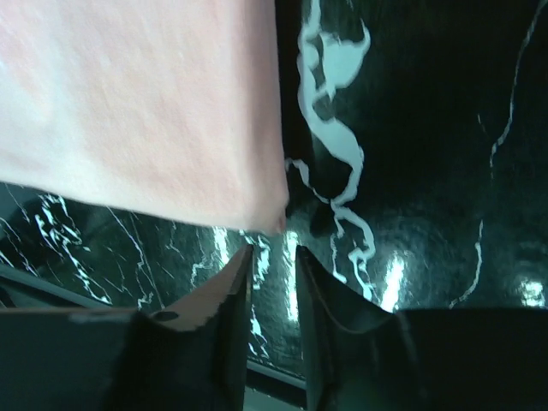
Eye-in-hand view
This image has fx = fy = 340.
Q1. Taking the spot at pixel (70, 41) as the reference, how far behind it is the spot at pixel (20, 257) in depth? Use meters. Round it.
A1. about 0.18 metres

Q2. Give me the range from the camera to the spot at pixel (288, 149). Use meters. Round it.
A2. about 0.13 metres

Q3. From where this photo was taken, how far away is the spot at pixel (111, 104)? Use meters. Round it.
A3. about 0.14 metres

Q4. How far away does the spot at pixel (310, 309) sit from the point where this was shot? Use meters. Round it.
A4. about 0.09 metres

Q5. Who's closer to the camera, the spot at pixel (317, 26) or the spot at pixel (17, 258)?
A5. the spot at pixel (317, 26)

